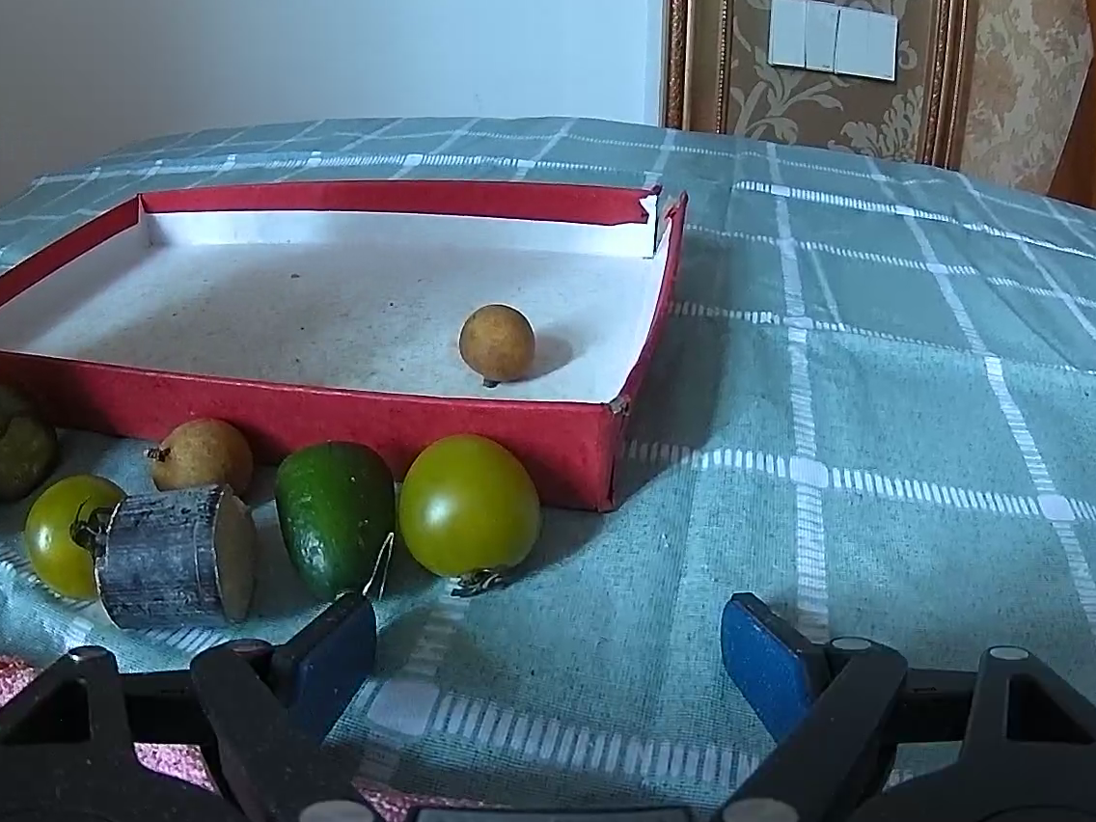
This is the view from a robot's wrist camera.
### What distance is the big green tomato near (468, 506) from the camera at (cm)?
approx. 16 centimeters

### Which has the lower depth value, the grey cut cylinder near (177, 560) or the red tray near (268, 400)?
the grey cut cylinder

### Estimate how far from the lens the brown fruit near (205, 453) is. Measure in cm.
approx. 18 centimeters

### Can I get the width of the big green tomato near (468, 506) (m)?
approx. 0.03 meters

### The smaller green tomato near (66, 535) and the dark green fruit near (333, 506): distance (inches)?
approx. 3 inches

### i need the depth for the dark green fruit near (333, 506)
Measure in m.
approx. 0.16 meters

